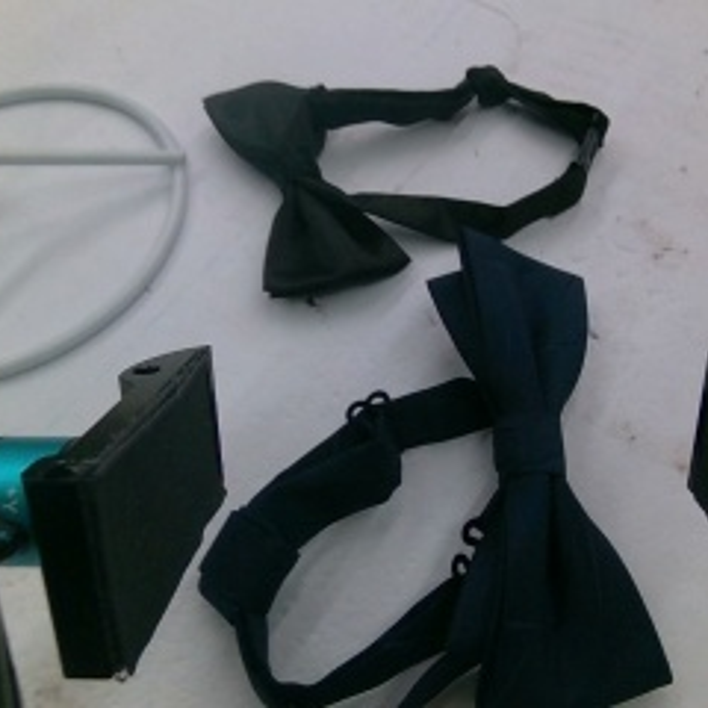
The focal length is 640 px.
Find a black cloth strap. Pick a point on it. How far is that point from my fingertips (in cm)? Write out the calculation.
Where the fingertips would meet: pixel (447, 395), depth ~ 11.4 cm
Black cloth strap: pixel (334, 252), depth ~ 20.2 cm
Ahead = object depth - fingertip depth = 20.2 - 11.4 = 8.8 cm
Right of the fingertips ~ -2.8 cm
Down from the fingertips ~ -3.9 cm
Distance = sqrt(ahead**2 + right**2 + down**2) = sqrt(8.8**2 + (-2.8)**2 + (-3.9)**2) = 10.0 cm
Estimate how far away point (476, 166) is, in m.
0.23
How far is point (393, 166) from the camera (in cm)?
23.6
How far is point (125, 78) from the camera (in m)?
0.27
